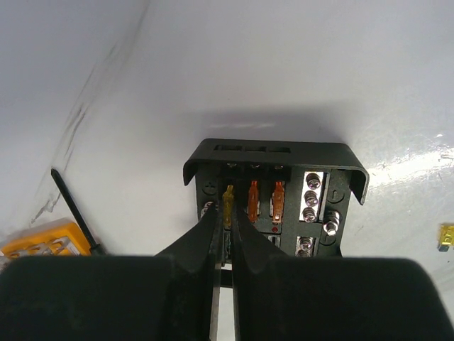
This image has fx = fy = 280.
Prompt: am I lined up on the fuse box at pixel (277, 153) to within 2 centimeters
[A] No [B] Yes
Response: A

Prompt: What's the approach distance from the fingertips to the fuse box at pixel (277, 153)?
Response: 1.8 centimeters

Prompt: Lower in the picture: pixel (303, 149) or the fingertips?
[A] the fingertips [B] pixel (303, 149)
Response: A

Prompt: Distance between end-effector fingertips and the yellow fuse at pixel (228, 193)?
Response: 1.0 centimeters

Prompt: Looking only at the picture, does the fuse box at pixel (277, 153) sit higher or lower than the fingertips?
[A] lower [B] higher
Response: B

